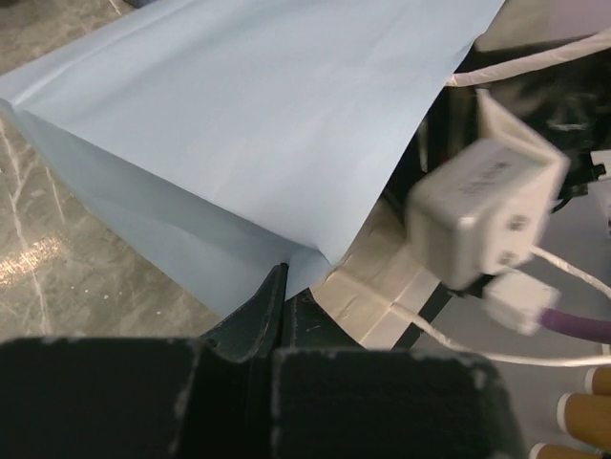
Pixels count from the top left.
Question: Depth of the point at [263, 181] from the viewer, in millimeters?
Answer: about 135mm

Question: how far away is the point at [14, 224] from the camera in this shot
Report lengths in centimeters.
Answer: about 28.8cm

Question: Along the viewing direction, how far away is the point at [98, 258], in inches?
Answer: about 12.3in

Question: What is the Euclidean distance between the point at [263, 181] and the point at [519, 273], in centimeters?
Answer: about 10.3cm

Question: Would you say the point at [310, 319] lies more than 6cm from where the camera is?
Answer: yes

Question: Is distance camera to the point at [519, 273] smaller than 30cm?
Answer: yes

